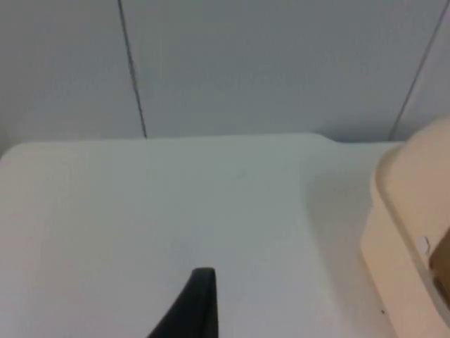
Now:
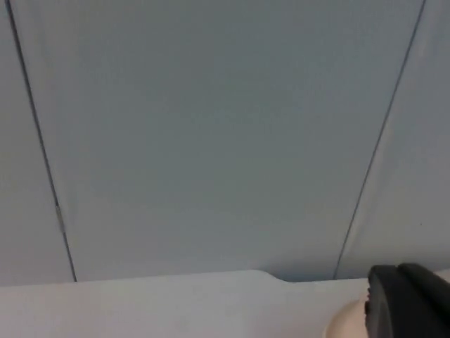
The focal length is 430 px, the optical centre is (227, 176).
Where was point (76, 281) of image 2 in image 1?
[145, 136]
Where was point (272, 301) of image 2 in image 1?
[326, 157]
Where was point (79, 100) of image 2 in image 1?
out of view
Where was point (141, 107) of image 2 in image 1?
out of view
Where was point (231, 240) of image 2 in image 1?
[289, 99]
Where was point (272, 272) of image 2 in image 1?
[327, 133]
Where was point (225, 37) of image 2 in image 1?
out of view
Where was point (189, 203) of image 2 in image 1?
[250, 58]
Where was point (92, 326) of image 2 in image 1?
[163, 172]
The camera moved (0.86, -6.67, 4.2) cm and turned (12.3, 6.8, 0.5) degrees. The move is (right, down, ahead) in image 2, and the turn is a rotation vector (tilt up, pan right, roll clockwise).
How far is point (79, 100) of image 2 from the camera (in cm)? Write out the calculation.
Same point in image 1: out of view, so can't triangulate
Depth by eye: about 44.1 cm
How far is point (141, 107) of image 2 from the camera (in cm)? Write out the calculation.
Same point in image 1: out of view, so can't triangulate
Depth by eye: about 45.6 cm
